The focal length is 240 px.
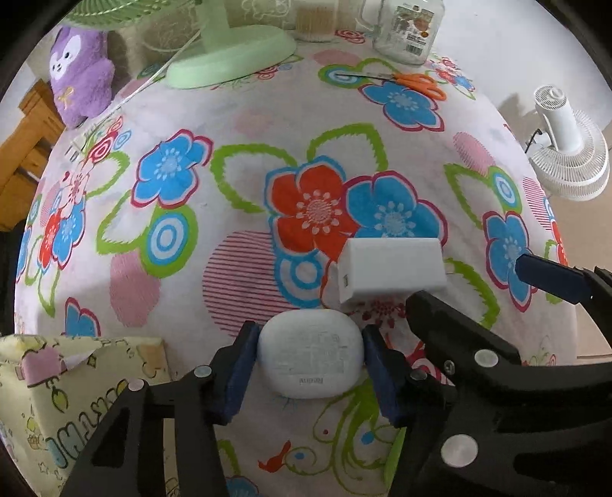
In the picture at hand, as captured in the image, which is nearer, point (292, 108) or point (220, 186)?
point (220, 186)

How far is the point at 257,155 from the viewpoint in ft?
0.497

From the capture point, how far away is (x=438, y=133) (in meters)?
0.164

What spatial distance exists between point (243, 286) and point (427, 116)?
0.718ft

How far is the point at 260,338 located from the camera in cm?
10.5

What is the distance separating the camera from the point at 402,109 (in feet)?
0.557

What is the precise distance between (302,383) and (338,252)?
2.94 inches

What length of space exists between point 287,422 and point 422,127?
245 mm

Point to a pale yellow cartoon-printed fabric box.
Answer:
[77, 382]

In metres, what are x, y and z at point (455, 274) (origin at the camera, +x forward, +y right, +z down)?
(0.132, 0.096, 0.005)

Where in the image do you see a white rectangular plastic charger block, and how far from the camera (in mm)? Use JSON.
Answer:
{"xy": [391, 267], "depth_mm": 95}

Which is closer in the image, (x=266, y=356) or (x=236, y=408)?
(x=236, y=408)

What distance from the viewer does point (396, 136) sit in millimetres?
159

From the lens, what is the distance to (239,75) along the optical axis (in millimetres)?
180

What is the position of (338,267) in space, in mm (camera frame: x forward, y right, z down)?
(126, 16, 0)

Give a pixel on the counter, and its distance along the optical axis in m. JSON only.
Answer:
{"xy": [244, 126], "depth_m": 0.160}

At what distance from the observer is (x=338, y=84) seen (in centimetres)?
17.7

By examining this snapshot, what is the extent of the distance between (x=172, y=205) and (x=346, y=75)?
0.688 ft

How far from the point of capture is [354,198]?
0.143 meters

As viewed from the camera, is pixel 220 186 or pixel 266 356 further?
pixel 220 186

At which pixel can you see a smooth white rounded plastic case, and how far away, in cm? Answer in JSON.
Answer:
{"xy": [311, 353], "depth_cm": 9.9}
